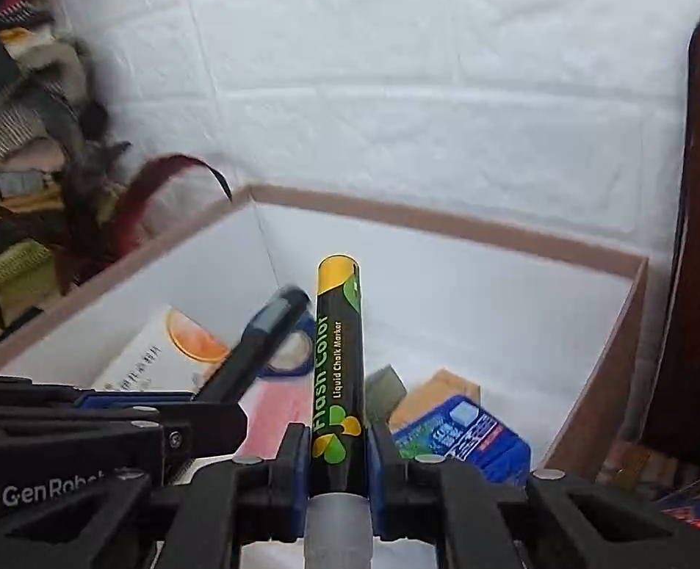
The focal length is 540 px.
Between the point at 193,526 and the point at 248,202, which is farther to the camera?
the point at 248,202

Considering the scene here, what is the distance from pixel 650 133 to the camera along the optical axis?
22.3cm

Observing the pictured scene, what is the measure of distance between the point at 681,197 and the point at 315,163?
0.237 metres

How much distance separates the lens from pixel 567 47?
0.743 feet

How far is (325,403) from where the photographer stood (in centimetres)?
14.7

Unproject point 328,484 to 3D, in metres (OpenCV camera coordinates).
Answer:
(-0.005, 0.048, 0.125)

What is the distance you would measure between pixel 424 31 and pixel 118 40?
0.992 feet

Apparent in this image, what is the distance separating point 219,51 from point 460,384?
0.282m

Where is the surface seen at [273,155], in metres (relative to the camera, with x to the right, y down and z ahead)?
(-0.055, -0.095, 0.392)

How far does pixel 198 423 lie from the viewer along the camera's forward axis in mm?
145

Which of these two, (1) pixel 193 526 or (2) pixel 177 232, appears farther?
(2) pixel 177 232

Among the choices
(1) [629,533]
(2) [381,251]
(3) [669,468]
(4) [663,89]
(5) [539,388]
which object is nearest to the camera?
(1) [629,533]

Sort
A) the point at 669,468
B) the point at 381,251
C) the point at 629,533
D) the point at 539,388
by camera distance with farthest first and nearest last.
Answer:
the point at 381,251 → the point at 539,388 → the point at 669,468 → the point at 629,533

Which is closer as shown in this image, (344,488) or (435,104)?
(344,488)

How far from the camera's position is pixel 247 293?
45.1 centimetres

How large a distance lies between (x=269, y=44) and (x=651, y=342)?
0.972ft

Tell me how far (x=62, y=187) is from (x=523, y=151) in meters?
0.377

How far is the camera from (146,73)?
0.427m

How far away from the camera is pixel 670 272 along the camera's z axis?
25.0cm

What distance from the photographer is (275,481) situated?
96 mm

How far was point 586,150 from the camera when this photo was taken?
250 mm

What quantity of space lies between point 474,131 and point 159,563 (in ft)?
0.884

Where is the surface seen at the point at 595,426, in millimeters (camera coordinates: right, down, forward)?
(106, 60, 215)
